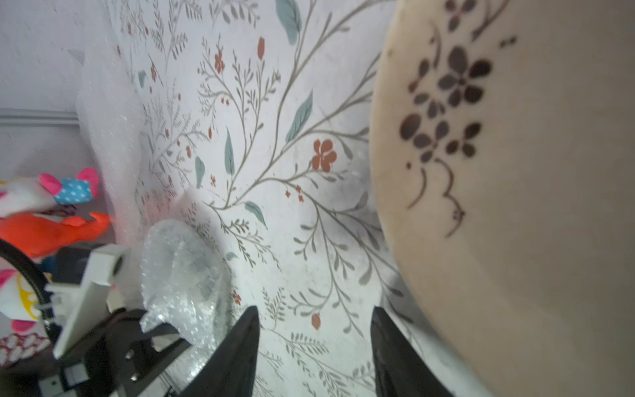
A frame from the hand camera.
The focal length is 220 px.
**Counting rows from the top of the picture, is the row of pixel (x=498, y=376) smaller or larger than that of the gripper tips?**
The row number is larger for pixel (x=498, y=376).

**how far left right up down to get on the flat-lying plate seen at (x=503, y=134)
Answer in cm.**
Jog 5.2 centimeters to the right and 7.4 centimeters up.

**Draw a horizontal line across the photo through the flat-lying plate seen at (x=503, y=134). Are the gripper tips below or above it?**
In the photo, the gripper tips are below the flat-lying plate seen at (x=503, y=134).

